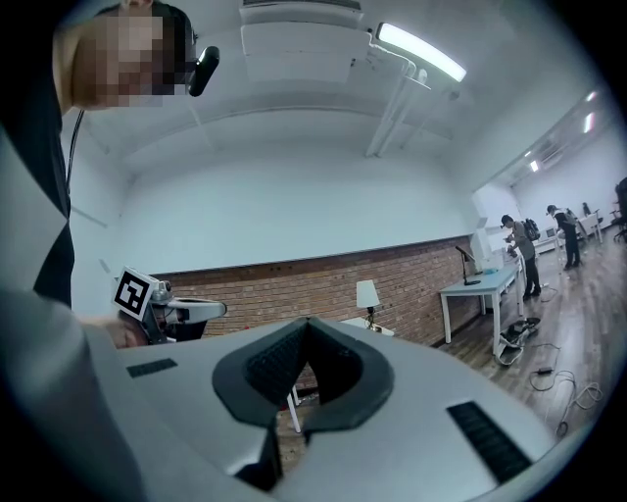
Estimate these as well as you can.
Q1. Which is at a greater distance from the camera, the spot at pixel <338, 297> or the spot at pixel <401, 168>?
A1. spot at pixel <401, 168>

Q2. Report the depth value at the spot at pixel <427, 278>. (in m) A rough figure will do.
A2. 1.6

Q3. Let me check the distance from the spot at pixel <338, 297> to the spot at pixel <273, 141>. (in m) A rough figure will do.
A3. 2.1

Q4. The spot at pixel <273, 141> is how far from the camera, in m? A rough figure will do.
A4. 1.7

